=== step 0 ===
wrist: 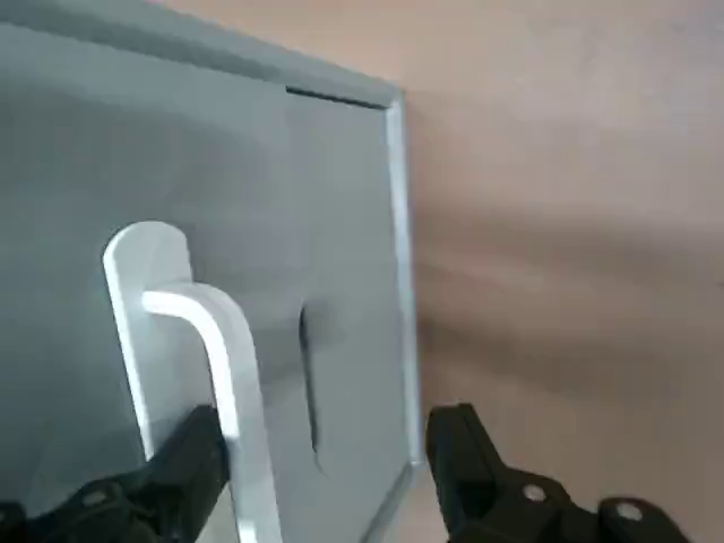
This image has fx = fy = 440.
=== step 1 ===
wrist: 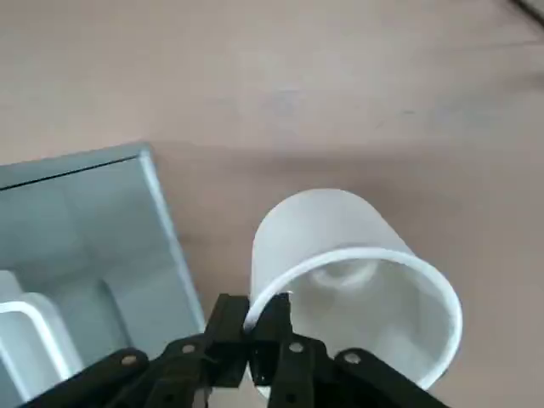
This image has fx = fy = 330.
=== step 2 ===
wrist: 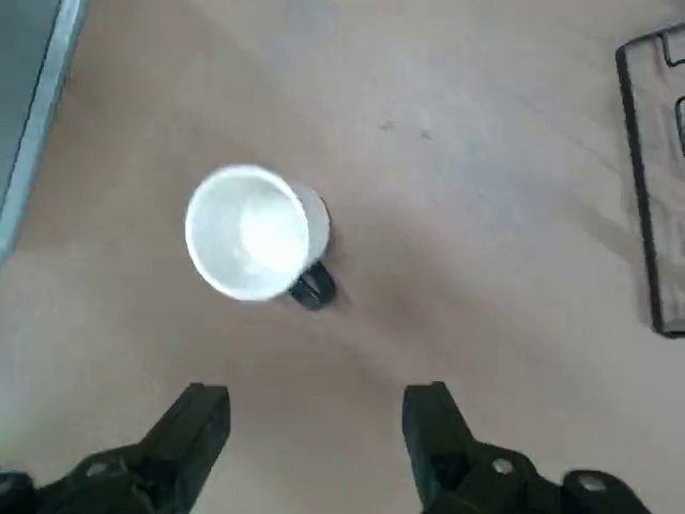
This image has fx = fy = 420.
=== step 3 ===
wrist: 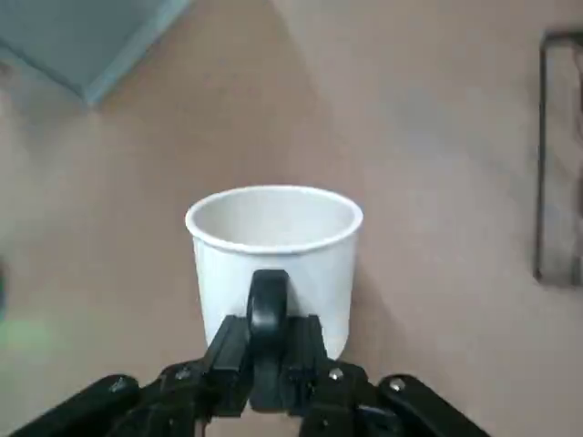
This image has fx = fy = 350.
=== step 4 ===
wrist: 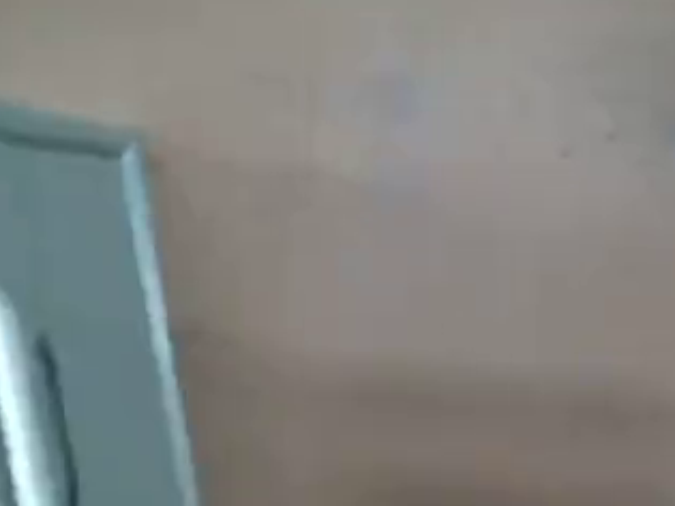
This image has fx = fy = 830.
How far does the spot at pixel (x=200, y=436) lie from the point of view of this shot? 63cm
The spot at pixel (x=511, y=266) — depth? 59cm
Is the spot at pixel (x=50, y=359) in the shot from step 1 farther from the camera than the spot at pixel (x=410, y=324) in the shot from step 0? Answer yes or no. no
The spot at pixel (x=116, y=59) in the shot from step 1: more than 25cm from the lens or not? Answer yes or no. yes
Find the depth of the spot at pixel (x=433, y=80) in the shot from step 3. 36cm
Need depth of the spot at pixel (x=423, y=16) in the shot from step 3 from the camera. 38cm
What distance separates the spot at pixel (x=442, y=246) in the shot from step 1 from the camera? 43cm
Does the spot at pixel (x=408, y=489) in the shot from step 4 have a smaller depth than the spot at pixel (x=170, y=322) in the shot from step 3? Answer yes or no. no
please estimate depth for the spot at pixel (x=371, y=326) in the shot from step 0 32cm
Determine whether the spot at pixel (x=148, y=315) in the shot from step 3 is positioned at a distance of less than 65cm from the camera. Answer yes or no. yes
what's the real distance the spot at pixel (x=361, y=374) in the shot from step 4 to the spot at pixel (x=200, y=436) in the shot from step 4 13cm
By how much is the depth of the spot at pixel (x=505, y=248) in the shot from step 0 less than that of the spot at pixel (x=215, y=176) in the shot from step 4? 29cm
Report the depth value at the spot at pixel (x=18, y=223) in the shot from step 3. 55cm
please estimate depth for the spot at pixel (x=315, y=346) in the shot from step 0 25cm
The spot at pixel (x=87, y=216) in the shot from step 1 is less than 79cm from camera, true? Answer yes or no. yes
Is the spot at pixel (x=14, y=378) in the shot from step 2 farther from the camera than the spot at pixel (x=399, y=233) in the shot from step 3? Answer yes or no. yes
